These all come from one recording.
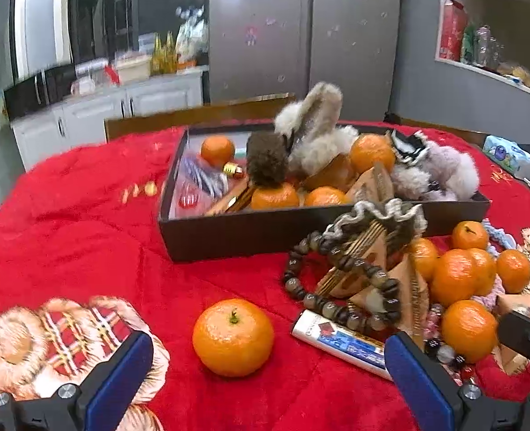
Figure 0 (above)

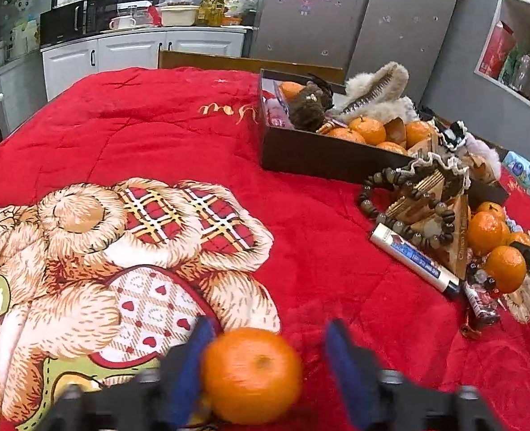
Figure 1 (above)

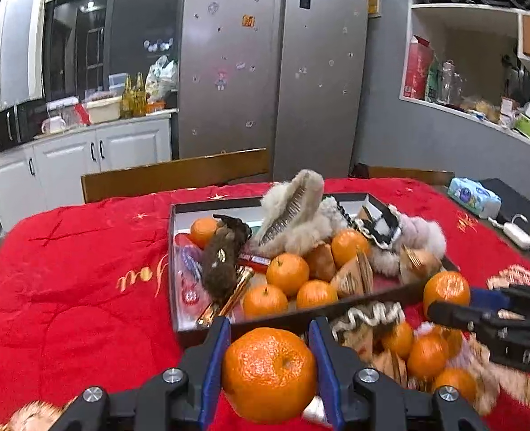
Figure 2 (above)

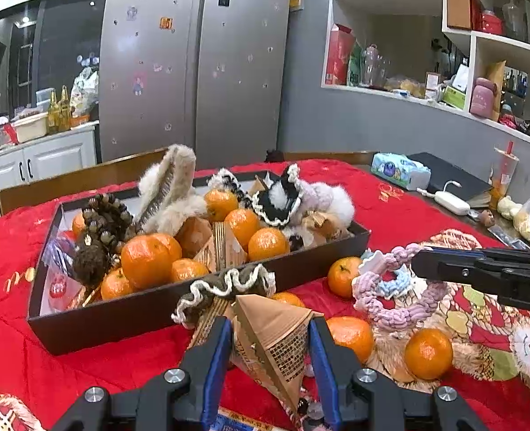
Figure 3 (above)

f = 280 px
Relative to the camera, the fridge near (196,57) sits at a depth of 106.8 cm.
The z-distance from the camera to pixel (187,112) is 116.6 cm.
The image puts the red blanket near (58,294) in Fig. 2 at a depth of 23.5 cm.
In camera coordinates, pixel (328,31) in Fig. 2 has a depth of 109.5 cm.
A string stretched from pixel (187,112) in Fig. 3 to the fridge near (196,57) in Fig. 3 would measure 27.2 cm.
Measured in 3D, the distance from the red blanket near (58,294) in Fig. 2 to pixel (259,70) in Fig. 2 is 116.2 cm.
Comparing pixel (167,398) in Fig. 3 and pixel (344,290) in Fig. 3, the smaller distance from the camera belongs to pixel (167,398) in Fig. 3.
